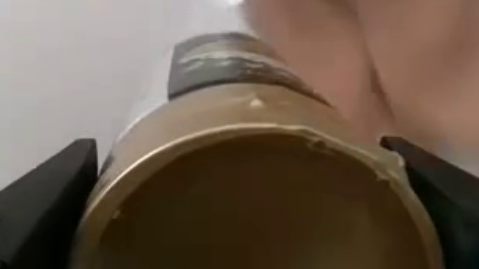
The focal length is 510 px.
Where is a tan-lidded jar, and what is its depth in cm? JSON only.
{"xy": [256, 252], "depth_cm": 8.7}
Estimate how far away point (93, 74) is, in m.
0.296
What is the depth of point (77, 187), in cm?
8.5
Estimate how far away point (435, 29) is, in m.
0.256
